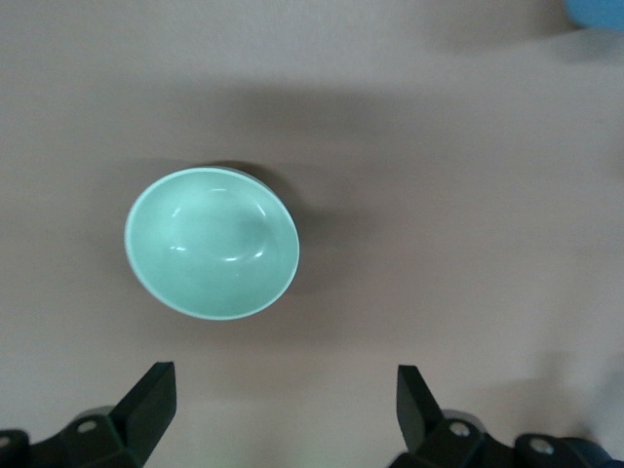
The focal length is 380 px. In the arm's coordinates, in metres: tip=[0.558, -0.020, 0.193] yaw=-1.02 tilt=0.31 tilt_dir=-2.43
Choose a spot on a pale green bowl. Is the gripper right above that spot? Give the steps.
Pale green bowl: at (213, 241)
Going straight down, the gripper lands at: (288, 224)
Error right in the image ~ -0.070 m
Error up in the image ~ -0.026 m
Image right, in the arm's axes = (cos(yaw), sin(yaw)) = (cos(-1.02), sin(-1.02)) = (0.523, -0.852)
Image up, in the arm's axes = (-sin(yaw), cos(yaw)) = (0.852, 0.523)
Move = error right * image right + error up * image up = -0.070 * (0.523, -0.852) + (-0.026) * (0.852, 0.523) = (-0.059, 0.046) m
New position = tip + move = (0.558, -0.020) + (-0.059, 0.046) = (0.499, 0.026) m
Distance to move = sqrt((-0.059)**2 + 0.046**2) = 0.075 m
Lined up (within 0.02 m)? 0.075 >= 0.02, so no
